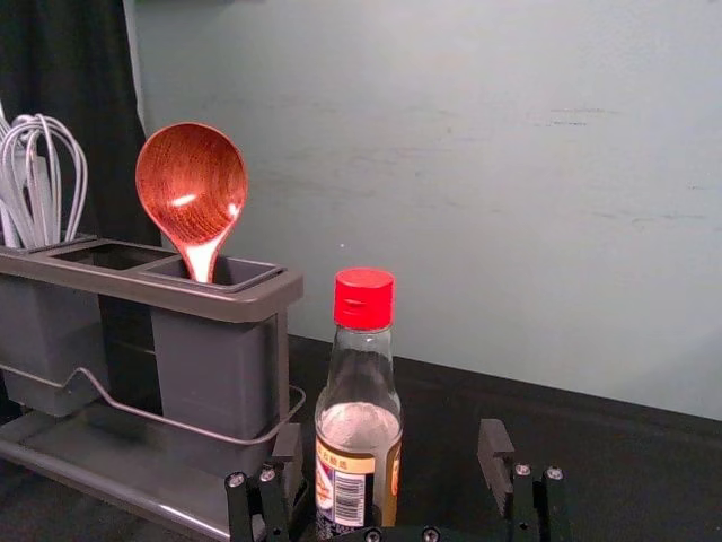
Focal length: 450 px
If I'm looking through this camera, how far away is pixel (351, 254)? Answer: The depth is 32.5 inches.
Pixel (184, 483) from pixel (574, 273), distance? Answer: I'd say 24.8 inches.
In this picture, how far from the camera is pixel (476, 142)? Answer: About 27.5 inches from the camera.
